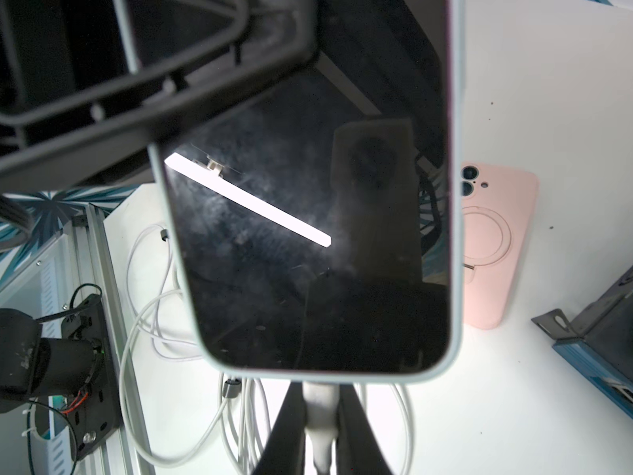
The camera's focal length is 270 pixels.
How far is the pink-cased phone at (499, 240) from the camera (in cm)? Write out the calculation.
True size: about 14.7 cm
Edges: (499, 166), (499, 323)
Size in the image = 323 - 166 = 157 px
Depth = focal length * true size / size in the image = 270 * 14.7 / 157 = 25.3 cm
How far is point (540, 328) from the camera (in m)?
0.223
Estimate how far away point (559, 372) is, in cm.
20.9
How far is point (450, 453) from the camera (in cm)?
21.4
